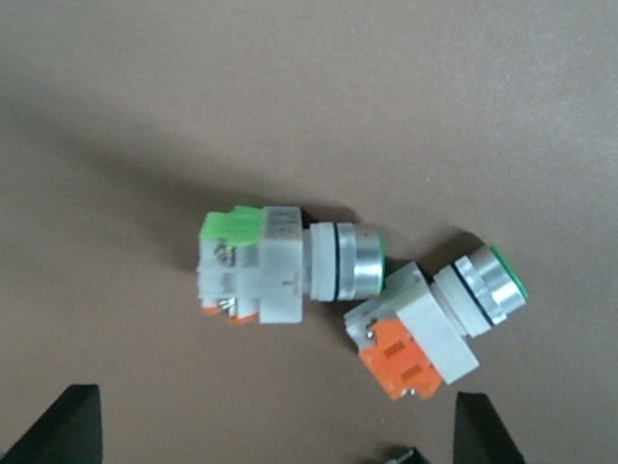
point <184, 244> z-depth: 23 centimetres
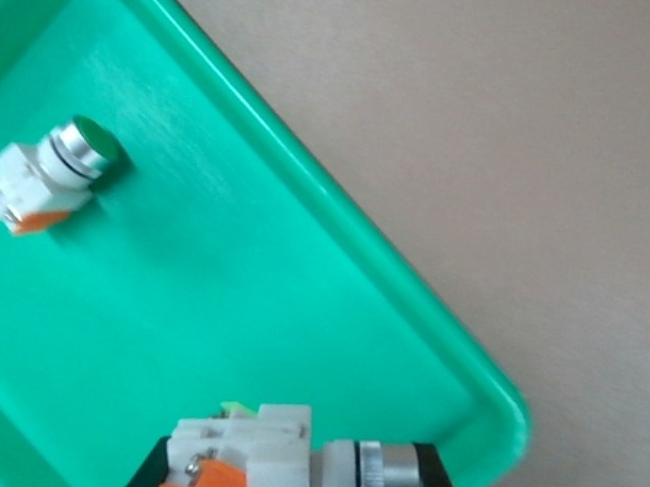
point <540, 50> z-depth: 26 centimetres
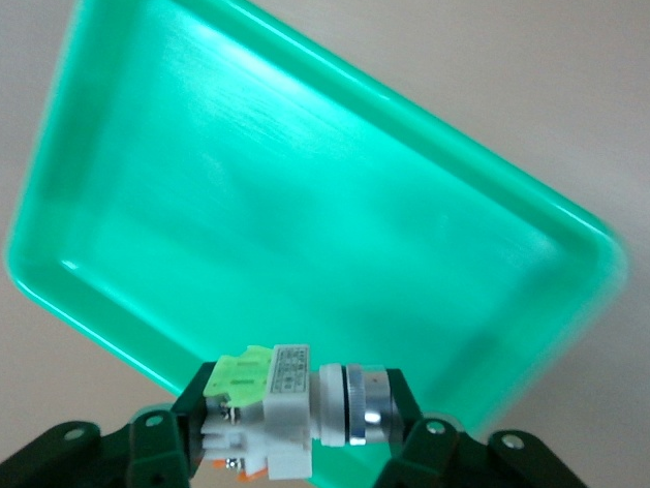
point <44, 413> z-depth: 35 centimetres
